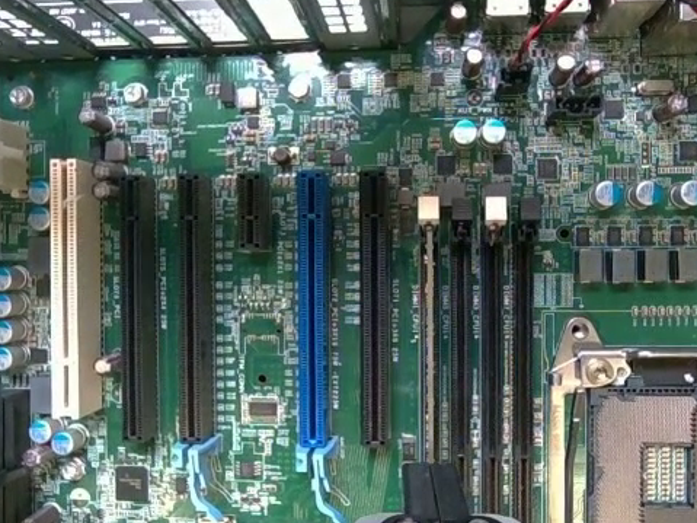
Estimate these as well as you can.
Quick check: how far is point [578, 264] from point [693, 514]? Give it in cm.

9.1 centimetres

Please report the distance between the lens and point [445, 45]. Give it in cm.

19.3 centimetres

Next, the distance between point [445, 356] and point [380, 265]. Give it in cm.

3.7 centimetres

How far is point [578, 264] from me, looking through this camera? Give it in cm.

18.3 centimetres

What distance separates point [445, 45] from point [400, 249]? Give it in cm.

7.1 centimetres

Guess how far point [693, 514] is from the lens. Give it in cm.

17.8 centimetres

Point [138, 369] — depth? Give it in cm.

19.9 centimetres

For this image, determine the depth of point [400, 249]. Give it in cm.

19.4 centimetres

